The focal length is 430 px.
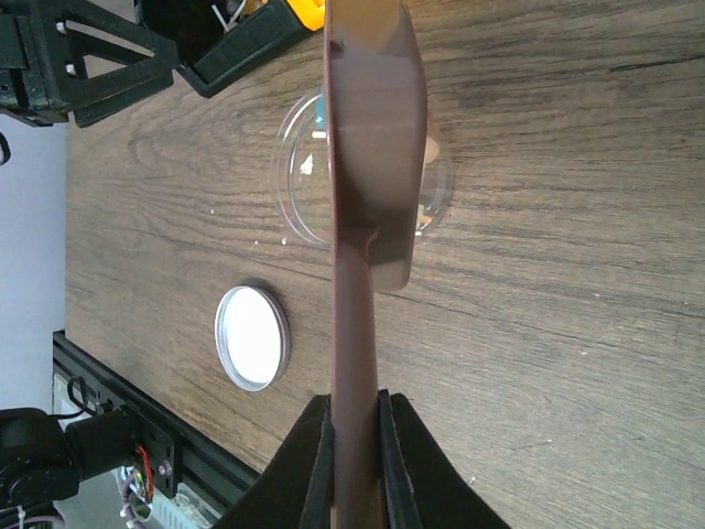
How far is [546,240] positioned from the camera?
210 millimetres

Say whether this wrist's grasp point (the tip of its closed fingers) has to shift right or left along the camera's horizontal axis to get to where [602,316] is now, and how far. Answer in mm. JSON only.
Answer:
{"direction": "right", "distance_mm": 114}

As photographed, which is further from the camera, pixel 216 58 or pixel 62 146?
pixel 62 146

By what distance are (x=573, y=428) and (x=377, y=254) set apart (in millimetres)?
154

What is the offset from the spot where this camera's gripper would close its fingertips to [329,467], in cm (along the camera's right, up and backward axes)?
(-0.5, 0.3, 2.8)

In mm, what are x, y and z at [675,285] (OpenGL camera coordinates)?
(137, -9, -178)

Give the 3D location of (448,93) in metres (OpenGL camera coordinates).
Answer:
(0.055, 0.096, -0.240)

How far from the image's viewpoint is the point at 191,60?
324mm

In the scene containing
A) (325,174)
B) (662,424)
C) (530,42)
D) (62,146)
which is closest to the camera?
(662,424)

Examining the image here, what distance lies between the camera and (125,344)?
1.709ft

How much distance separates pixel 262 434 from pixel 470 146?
27.9 cm

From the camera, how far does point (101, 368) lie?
56.9cm

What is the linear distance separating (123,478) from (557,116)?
613 mm

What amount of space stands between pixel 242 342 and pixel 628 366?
0.907 ft

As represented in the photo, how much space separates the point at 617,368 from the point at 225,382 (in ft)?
1.02

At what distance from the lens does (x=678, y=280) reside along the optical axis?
0.18 metres

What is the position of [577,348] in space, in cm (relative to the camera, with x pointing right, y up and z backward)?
(10.8, -4.0, -20.3)

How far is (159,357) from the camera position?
0.47 metres

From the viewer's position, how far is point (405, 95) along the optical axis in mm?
94

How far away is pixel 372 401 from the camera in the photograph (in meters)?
0.08

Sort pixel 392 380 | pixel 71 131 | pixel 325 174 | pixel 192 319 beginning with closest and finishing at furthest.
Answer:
pixel 392 380, pixel 325 174, pixel 192 319, pixel 71 131

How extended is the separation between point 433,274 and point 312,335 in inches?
4.34

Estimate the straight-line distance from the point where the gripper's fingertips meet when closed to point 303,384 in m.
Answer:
0.24

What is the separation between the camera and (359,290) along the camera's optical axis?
97 mm

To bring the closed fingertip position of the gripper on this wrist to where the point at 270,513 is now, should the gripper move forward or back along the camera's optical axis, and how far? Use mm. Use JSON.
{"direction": "back", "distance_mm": 43}

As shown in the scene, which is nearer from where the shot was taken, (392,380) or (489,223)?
(489,223)

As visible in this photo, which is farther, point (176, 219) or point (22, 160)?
point (22, 160)
